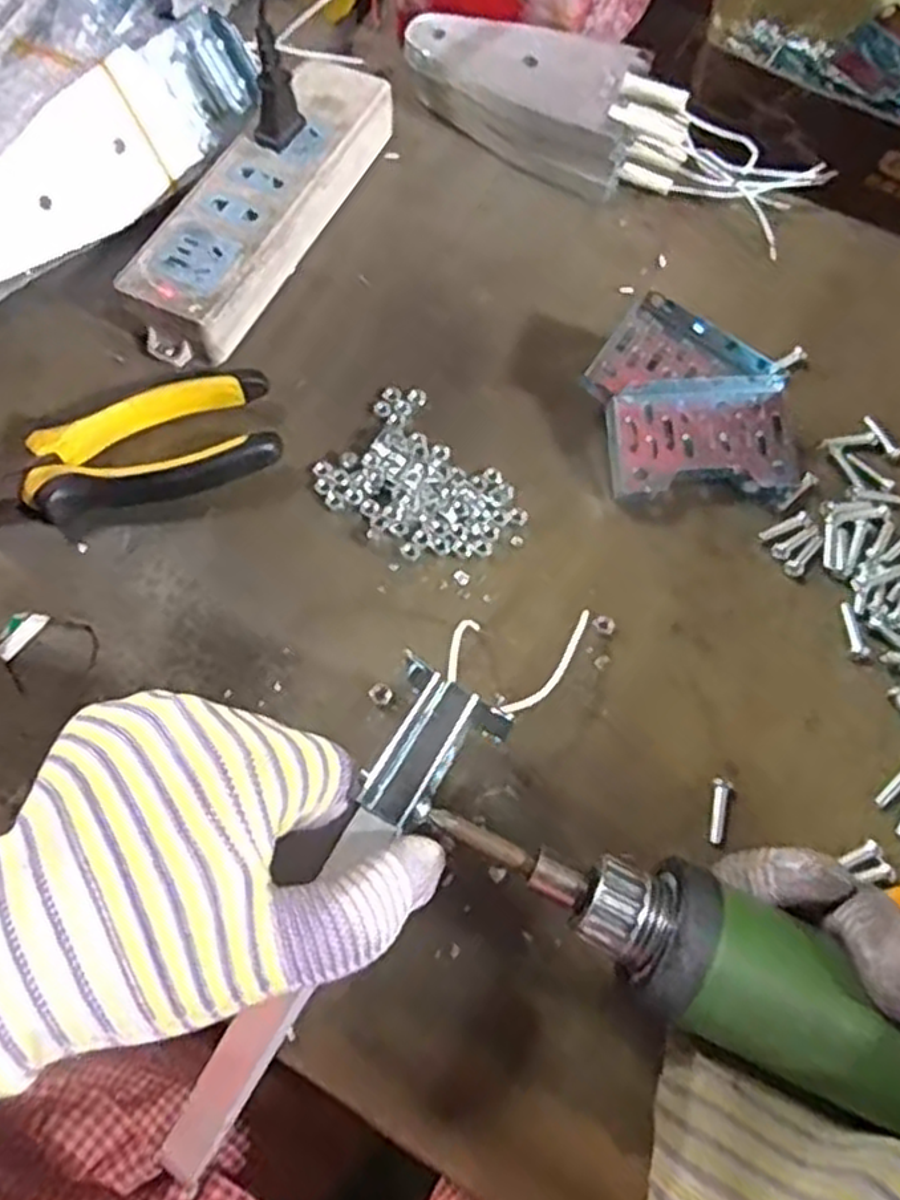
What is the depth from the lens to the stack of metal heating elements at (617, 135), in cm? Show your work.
Edges: (409, 23), (820, 188)
Actual size parallel to the image plane ≈ 23.5 cm
Apparent size = sqrt((820 - 409)^2 + (188 - 23)^2) = 443 px
Focal length ≈ 850 px
Depth = focal length * actual size / apparent size = 850 * 23.5 / 443 = 45.1 cm
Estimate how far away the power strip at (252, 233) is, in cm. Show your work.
Edges: (361, 70), (151, 353)
Actual size parallel to the image plane ≈ 17.7 cm
Apparent size = sqrt((361 - 151)^2 + (353 - 70)^2) = 352 px
Depth = focal length * actual size / apparent size = 850 * 17.7 / 352 = 42.7 cm
